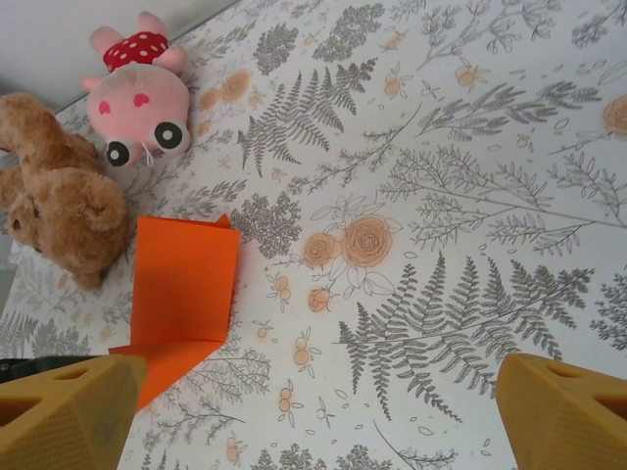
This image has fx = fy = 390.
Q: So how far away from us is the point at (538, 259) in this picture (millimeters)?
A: 224 mm
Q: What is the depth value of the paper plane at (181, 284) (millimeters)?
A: 326 mm
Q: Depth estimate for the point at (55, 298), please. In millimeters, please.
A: 510 mm
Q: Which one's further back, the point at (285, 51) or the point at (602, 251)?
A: the point at (285, 51)
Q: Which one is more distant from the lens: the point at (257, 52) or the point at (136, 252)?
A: the point at (257, 52)
